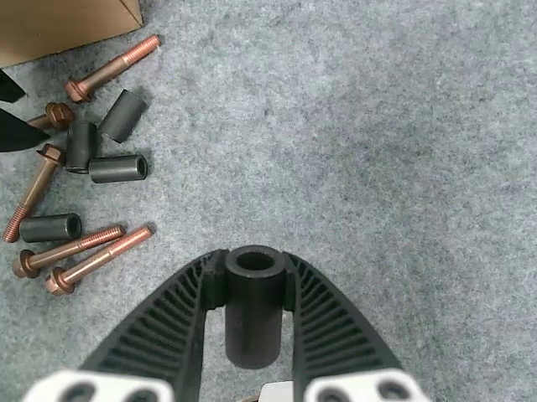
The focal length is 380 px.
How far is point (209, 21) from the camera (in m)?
0.277
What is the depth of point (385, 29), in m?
0.264
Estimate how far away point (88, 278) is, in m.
0.263
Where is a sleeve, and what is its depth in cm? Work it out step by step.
Pixel: (252, 318)
Edges: (258, 245), (258, 368)
Size in the image = 368 - 245 = 123 px
Physical size ≈ 4.2 cm
Depth = focal length × physical size / size in the image = 380 × 4.2 / 123 = 13.0 cm
